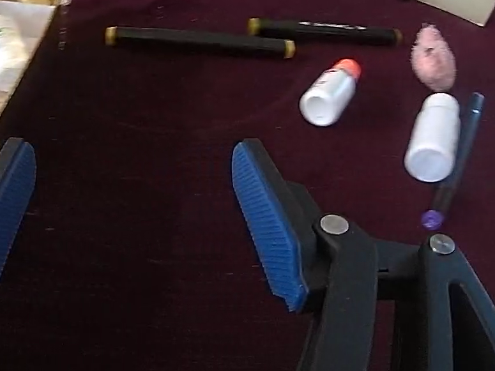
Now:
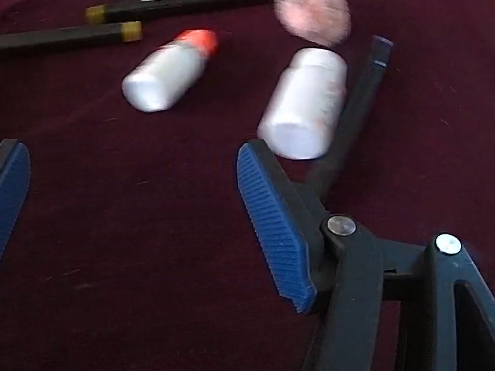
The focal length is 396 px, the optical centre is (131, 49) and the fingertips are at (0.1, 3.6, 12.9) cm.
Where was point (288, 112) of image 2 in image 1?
[432, 142]
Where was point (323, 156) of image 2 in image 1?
[444, 181]
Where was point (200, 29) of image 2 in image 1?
[350, 59]
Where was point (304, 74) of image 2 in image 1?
[440, 113]
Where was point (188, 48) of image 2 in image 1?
[347, 75]
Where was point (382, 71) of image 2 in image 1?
[477, 119]
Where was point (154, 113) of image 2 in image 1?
[320, 128]
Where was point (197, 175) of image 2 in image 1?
[352, 187]
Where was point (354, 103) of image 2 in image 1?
[462, 142]
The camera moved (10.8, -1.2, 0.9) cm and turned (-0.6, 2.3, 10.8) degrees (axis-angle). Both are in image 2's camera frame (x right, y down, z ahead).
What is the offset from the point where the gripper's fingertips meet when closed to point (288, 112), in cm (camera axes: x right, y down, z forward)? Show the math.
Same point in image 1: (432, 142)
Lens distortion: too large to triangulate
Depth by eye ≈ 19.0 cm
Right of the camera ≈ 8.1 cm
Down from the camera ≈ 3.3 cm
From the fingertips = (right, down, depth) - fingertips = (8.1, 3.3, 19.0) - (0.1, 3.6, 12.9) = (8.0, -0.3, 6.1) cm
Between the fingers? no
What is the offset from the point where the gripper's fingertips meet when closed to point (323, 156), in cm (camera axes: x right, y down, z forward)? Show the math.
Same point in image 1: (444, 181)
Lens distortion: too large to triangulate
Depth by eye ≈ 18.7 cm
Right of the camera ≈ 10.2 cm
Down from the camera ≈ 5.7 cm
From the fingertips = (right, down, depth) - fingertips = (10.2, 5.7, 18.7) - (0.1, 3.6, 12.9) = (10.1, 2.1, 5.8) cm
Between the fingers? no
